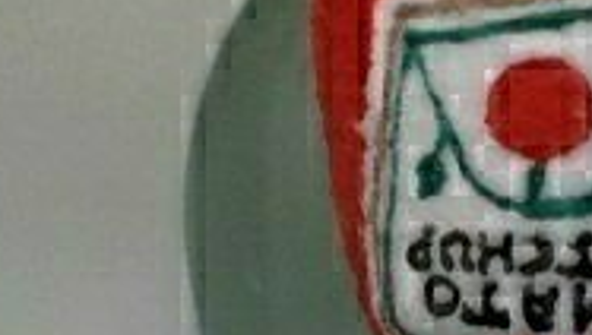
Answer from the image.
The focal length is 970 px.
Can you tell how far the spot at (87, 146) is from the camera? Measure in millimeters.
281mm
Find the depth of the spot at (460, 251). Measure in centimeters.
14.6cm
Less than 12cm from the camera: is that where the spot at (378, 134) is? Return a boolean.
false
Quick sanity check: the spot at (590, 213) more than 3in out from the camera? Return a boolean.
true
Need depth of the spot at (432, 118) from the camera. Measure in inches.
5.7in
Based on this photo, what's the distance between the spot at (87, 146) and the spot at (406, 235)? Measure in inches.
6.0in
